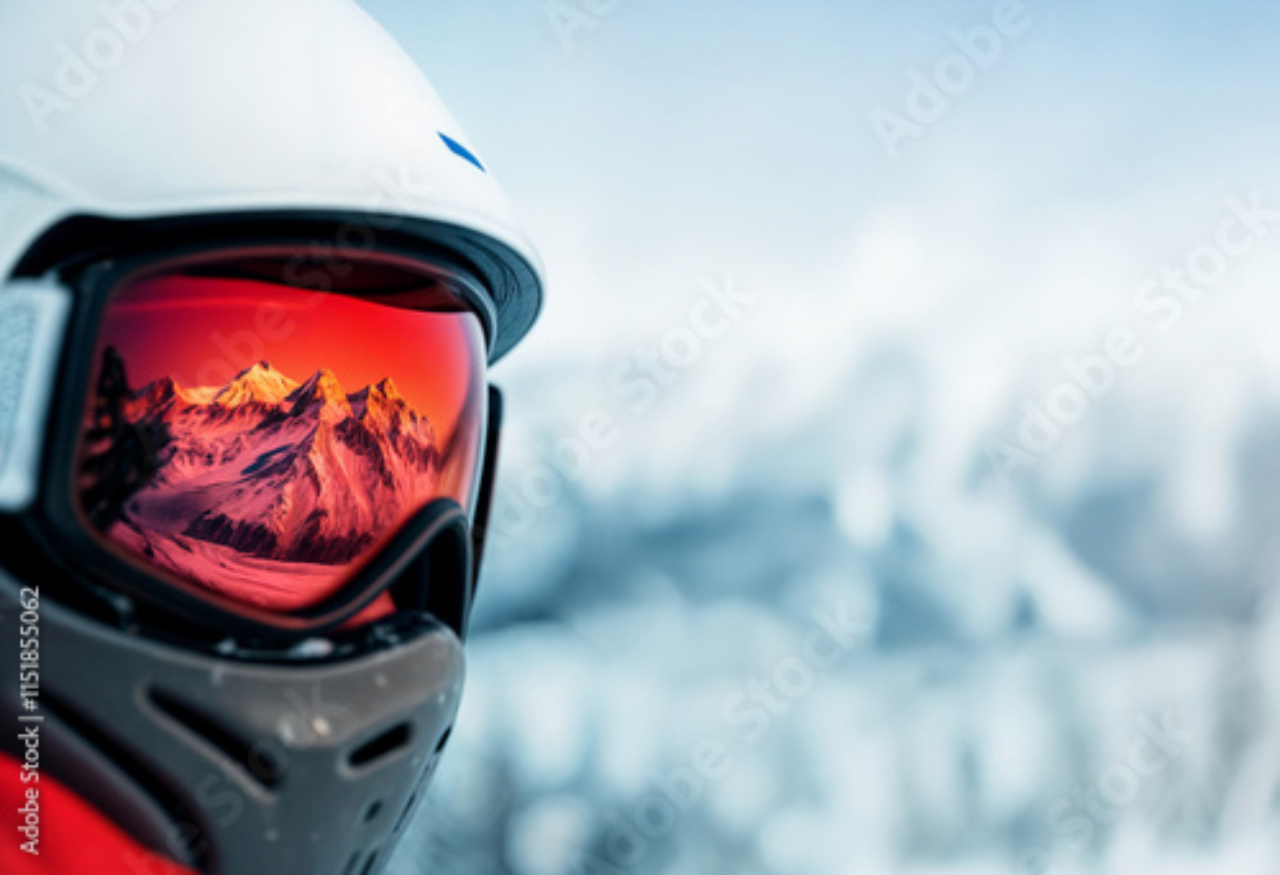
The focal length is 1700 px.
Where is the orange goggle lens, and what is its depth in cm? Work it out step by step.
Position in the image: (277, 423)
Edges: (78, 474), (482, 367)
Size in pixels = √((482 - 78)² + (474 - 367)²) = 418 px
True size ≈ 12.2 cm
Depth = focal length · true size / size in pixels = 1700 · 12.2 / 418 = 49.6 cm
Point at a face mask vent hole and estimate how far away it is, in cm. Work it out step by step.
Position in the image: (221, 740)
Edges: (149, 692), (282, 779)
Size in pixels = √((282 - 149)² + (779 - 692)²) = 159 px
True size ≈ 3.9 cm
Depth = focal length · true size / size in pixels = 1700 · 3.9 / 159 = 41.7 cm
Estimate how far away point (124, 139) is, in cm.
42.0
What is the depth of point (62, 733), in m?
0.407
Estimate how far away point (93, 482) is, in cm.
42.3
